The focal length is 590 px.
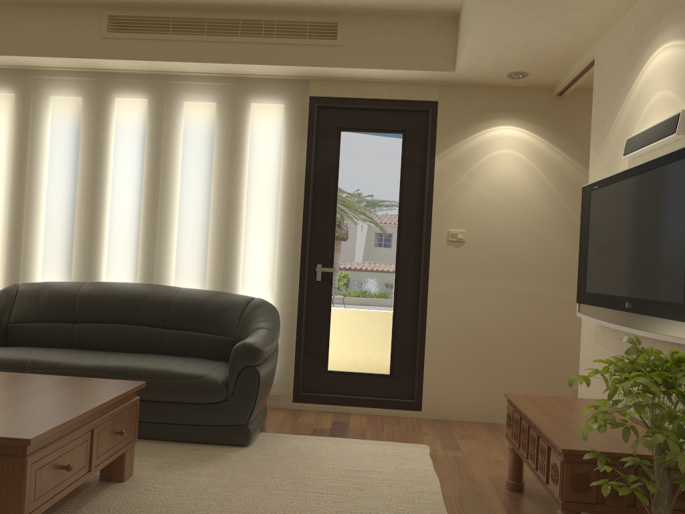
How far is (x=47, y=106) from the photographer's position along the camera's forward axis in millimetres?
4789

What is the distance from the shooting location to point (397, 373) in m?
4.63

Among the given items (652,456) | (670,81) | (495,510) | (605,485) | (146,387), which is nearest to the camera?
(605,485)

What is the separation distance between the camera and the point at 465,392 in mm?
4580

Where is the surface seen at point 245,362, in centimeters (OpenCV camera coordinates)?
(-60, 64, 363)

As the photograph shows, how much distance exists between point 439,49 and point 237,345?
2564mm

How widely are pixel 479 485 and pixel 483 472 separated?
9.0 inches

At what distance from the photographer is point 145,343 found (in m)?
4.25

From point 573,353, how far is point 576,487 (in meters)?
2.43

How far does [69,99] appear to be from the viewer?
15.7ft

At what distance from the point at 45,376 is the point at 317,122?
8.84ft

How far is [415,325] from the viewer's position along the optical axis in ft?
15.2

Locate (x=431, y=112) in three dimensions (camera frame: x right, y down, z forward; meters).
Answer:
(0.69, -1.12, 4.63)

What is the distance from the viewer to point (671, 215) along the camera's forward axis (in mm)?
2373

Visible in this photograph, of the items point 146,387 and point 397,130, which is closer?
point 146,387

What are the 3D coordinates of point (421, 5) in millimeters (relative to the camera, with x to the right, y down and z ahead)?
(553, -1767, 4174)

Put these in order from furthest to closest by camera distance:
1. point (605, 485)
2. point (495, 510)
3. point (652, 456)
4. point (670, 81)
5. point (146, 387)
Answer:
1. point (146, 387)
2. point (495, 510)
3. point (670, 81)
4. point (652, 456)
5. point (605, 485)

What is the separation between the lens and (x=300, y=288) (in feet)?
15.3

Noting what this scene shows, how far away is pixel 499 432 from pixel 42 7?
467 centimetres

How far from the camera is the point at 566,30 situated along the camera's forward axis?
3493 millimetres

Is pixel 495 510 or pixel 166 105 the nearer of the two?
pixel 495 510

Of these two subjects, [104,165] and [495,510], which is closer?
[495,510]

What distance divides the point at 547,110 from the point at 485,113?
0.47m
